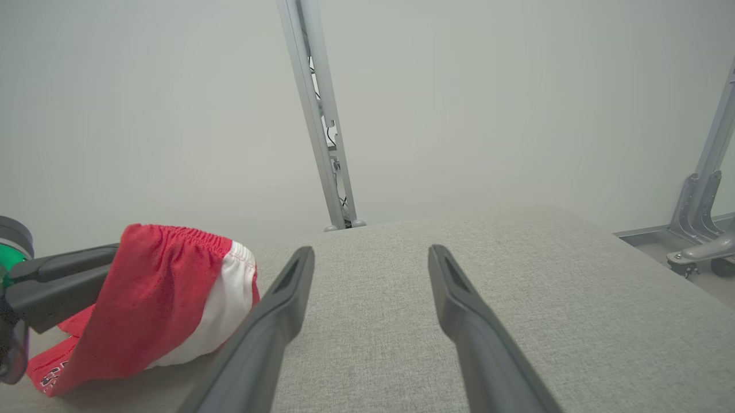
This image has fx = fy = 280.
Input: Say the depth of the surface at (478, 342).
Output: 6.6 cm from the camera.
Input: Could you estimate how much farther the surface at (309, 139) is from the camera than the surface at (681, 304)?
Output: Estimated 42.6 cm.
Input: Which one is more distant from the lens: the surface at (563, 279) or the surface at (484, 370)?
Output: the surface at (563, 279)
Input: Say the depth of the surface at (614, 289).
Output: Its depth is about 25.0 cm.
